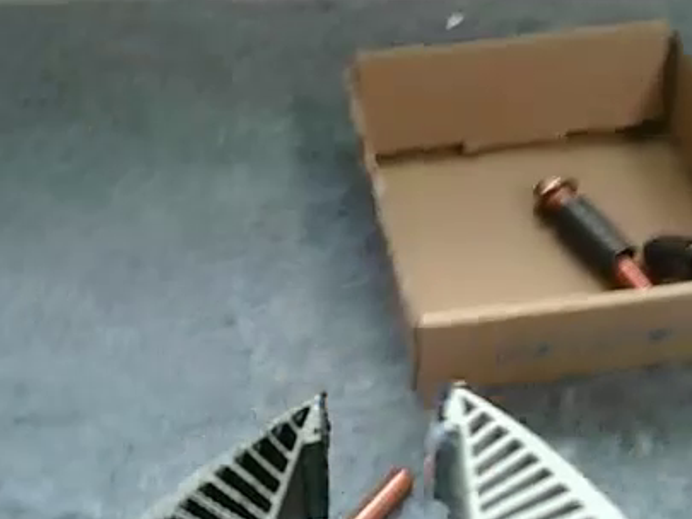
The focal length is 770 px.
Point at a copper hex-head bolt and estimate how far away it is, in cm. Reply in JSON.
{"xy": [583, 227], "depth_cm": 32.7}
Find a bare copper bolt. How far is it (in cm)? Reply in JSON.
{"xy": [390, 495], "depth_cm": 26.7}
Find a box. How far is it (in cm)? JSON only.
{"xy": [610, 108], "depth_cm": 37.1}
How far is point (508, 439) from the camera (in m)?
0.114
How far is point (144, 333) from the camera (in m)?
0.318
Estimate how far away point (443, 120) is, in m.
0.364
